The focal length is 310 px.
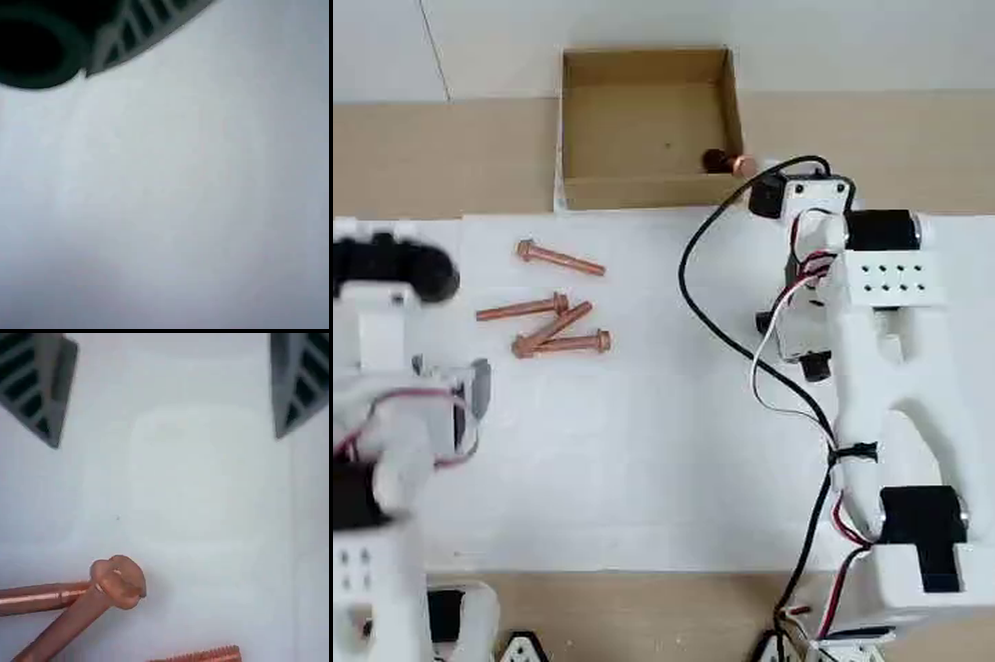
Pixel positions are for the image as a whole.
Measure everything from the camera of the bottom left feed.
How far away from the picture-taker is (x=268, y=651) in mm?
227

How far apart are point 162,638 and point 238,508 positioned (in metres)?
0.117

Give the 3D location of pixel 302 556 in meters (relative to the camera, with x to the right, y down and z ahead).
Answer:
(0.105, 0.045, 0.237)

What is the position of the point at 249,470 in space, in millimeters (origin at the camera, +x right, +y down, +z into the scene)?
(68, -22, 250)

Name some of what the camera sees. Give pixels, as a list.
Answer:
- crossed bolts [117, 581]

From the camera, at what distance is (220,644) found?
0.232 m

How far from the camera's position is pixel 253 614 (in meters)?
0.234

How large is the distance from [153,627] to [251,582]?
0.083 meters

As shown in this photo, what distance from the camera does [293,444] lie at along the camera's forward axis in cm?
25.1

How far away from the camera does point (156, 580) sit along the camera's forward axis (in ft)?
0.801

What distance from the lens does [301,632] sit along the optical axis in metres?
0.228

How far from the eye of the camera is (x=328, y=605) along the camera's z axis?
22.8cm

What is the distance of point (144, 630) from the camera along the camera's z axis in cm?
24.1

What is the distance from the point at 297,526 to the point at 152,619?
134 mm

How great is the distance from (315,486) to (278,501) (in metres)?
0.030
